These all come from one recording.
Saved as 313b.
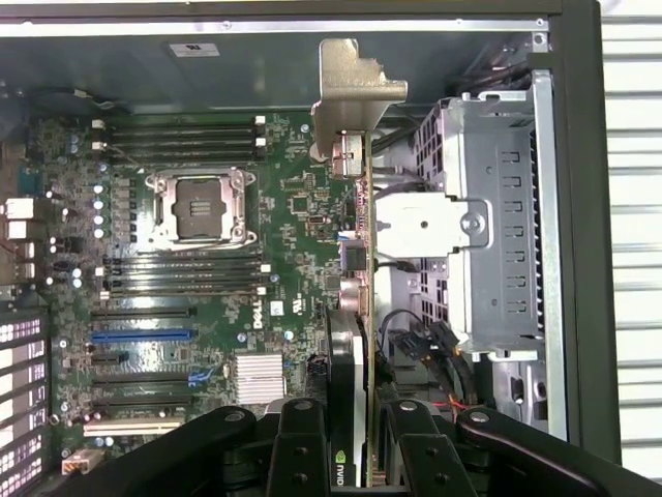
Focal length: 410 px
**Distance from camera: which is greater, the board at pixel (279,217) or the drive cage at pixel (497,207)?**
The board

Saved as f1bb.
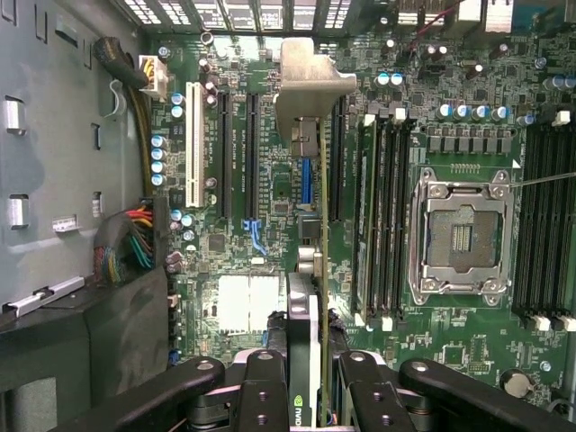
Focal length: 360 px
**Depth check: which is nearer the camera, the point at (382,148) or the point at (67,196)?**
The point at (67,196)

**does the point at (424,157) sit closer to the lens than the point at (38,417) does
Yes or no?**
No

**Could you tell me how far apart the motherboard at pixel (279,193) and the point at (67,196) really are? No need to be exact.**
About 13 cm

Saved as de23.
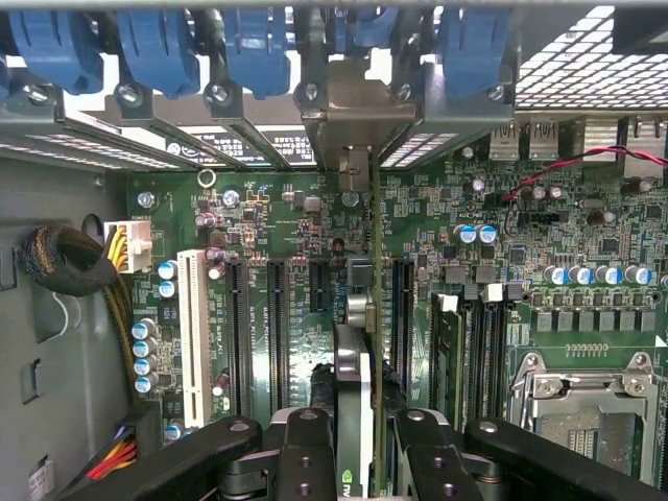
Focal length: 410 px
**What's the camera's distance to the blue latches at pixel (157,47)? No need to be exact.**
About 8 cm

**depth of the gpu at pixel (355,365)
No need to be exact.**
About 13 cm

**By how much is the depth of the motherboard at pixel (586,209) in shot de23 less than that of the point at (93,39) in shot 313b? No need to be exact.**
4 cm

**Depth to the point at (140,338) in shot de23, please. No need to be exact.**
About 20 cm

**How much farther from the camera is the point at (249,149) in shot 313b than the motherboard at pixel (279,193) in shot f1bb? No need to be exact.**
12 cm

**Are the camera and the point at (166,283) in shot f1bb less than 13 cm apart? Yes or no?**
No

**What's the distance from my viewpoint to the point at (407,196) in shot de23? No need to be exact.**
About 20 cm

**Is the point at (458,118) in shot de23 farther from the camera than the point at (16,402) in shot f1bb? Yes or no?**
No

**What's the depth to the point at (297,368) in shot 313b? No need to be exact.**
About 38 cm

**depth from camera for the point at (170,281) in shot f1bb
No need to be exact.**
About 26 cm

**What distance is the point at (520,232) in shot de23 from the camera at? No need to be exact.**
About 20 cm

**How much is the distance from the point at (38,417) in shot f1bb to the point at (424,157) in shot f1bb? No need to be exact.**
About 26 cm

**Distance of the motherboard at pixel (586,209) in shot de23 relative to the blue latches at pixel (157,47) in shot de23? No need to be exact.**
About 20 cm

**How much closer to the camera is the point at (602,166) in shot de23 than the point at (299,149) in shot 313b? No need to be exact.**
21 cm

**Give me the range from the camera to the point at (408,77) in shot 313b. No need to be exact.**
About 32 cm

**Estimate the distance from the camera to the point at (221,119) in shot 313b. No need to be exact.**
About 38 cm

